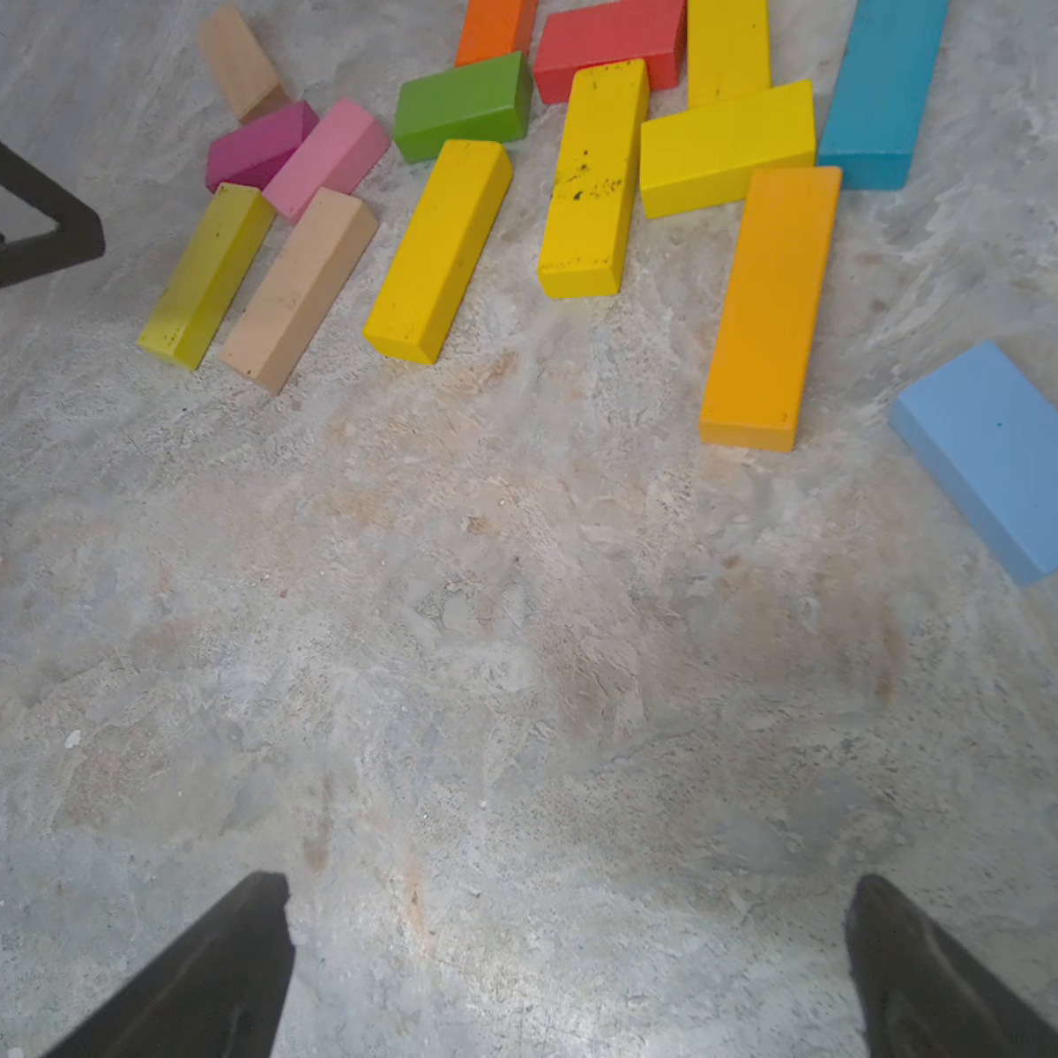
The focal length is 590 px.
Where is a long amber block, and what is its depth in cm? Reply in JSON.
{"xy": [769, 306], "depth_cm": 19.4}
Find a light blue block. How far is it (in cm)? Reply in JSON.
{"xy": [1016, 460], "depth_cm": 16.1}
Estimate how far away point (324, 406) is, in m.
0.266
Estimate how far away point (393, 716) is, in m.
0.217
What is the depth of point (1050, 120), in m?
0.196
